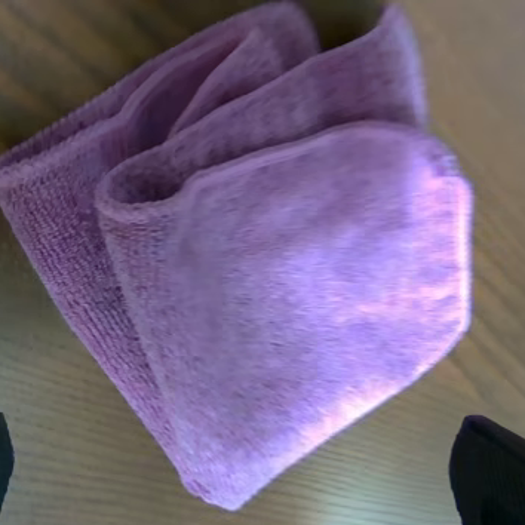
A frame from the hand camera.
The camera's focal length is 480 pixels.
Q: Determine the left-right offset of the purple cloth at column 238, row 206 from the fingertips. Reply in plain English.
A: Probably 0.4 cm to the right.
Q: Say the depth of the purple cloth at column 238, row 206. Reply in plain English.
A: About 14.5 cm from the camera.
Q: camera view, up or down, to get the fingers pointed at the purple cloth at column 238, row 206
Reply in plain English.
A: It's up.
